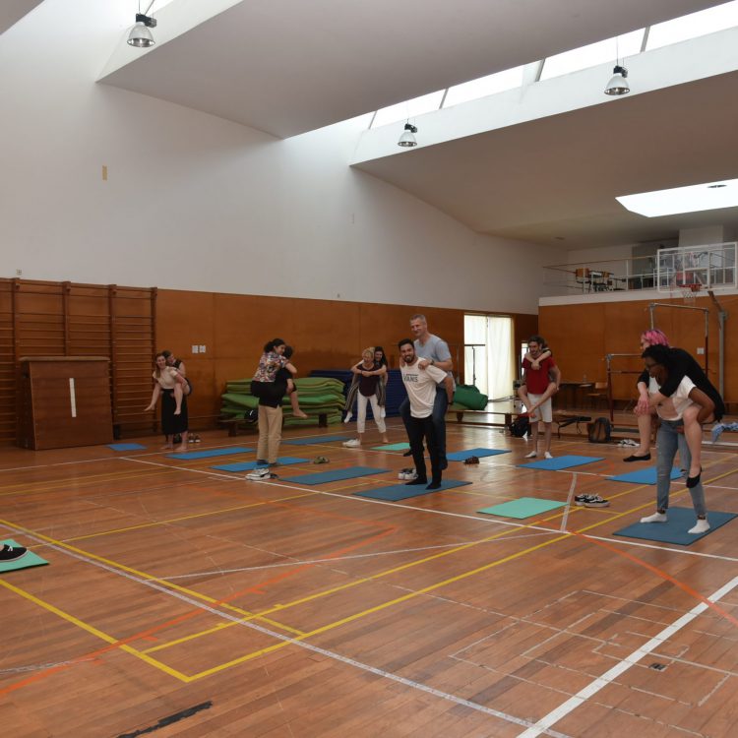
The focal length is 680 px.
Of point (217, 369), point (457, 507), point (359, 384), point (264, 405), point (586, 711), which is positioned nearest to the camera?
point (586, 711)

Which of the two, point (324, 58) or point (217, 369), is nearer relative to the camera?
point (324, 58)

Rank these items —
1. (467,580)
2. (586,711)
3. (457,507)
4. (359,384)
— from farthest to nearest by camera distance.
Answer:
(359,384) > (457,507) > (467,580) > (586,711)

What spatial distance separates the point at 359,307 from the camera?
15.4 metres

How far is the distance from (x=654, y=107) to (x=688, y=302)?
5059 millimetres

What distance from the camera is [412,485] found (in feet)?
22.4

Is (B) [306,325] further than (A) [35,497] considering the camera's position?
Yes

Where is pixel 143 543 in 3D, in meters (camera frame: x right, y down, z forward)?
(-1.60, 1.24, 4.84)

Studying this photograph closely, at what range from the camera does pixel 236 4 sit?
343 inches

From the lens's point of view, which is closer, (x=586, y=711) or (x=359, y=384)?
(x=586, y=711)

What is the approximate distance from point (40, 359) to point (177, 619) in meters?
7.62

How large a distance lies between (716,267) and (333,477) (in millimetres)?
11995

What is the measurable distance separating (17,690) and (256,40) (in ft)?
29.8

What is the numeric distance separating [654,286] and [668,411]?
46.9 feet

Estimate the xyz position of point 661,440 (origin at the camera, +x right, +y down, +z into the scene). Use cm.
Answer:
(210, 51, 491)

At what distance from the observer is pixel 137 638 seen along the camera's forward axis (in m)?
3.19

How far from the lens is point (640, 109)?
38.6 feet

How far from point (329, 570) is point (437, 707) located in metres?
1.76

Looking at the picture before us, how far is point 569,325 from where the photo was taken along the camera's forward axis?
735 inches

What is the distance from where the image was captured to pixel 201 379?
12.5 m

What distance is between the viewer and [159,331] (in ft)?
39.2

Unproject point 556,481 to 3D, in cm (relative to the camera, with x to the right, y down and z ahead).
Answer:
(194, 116, 706)

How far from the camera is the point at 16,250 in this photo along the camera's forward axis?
398 inches
